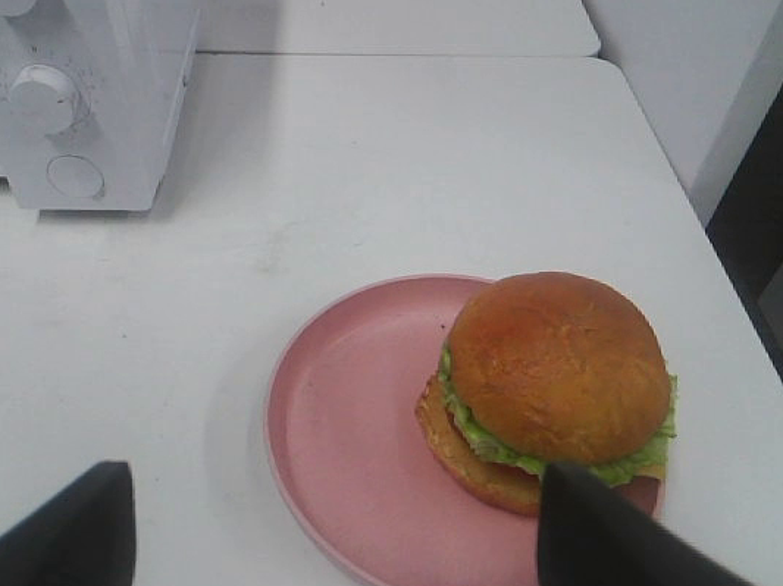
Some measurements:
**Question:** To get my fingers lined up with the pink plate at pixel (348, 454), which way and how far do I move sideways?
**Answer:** 1.0 cm right.

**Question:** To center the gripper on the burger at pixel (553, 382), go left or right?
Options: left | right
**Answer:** right

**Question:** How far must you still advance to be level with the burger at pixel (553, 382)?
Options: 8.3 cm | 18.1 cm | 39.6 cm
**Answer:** 18.1 cm

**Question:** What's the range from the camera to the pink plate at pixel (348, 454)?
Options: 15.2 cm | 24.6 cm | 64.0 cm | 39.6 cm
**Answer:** 39.6 cm

